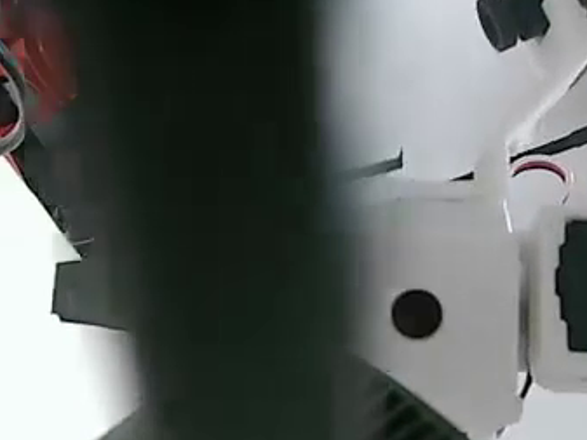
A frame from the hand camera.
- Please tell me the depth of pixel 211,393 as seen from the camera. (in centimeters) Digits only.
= 9.9
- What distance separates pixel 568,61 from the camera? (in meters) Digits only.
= 0.208
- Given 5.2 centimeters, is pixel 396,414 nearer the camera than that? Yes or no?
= no
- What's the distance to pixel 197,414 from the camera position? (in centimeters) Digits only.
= 9.9
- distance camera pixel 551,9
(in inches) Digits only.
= 8.3
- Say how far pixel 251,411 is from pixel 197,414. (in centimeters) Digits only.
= 0.7
